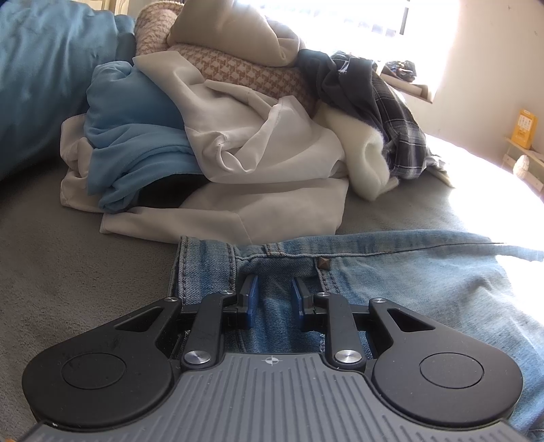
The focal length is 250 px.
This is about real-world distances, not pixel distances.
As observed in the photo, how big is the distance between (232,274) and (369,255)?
0.335ft

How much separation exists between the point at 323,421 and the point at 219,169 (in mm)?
160

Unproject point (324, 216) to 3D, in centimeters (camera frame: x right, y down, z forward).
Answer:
(4.2, -0.6, 20.3)

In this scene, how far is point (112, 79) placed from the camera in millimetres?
182

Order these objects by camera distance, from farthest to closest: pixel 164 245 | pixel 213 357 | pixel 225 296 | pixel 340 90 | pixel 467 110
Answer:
pixel 467 110 → pixel 340 90 → pixel 164 245 → pixel 225 296 → pixel 213 357

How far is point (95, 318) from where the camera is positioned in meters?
0.11

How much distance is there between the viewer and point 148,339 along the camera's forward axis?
64 millimetres

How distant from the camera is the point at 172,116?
0.19 m

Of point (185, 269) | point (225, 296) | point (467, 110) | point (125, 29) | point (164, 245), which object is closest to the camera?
point (225, 296)

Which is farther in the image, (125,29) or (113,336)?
(125,29)

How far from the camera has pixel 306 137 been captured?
0.786 feet

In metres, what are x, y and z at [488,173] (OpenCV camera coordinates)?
(0.687, -0.159, 0.588)

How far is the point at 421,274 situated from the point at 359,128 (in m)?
0.16

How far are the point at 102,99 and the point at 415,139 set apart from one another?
38.4 centimetres

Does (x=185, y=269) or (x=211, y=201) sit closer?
(x=185, y=269)

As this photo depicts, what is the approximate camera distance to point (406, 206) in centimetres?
27.6

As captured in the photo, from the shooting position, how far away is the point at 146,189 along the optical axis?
17.7cm

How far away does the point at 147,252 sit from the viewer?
0.16m

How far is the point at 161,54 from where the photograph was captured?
7.71 inches

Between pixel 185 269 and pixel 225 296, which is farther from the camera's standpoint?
pixel 185 269

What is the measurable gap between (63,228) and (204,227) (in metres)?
0.13

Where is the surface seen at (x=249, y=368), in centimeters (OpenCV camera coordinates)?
(-0.6, 3.7, 5.7)

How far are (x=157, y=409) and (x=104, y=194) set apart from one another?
185 millimetres
